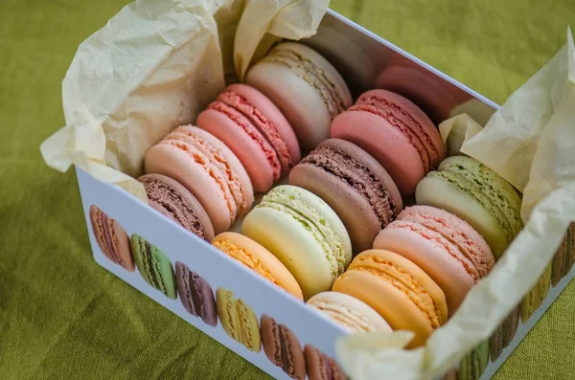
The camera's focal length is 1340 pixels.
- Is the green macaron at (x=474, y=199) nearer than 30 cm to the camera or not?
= No
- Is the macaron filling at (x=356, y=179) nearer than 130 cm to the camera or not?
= Yes
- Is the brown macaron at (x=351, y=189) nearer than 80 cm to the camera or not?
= Yes
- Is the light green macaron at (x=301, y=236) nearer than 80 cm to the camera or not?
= Yes
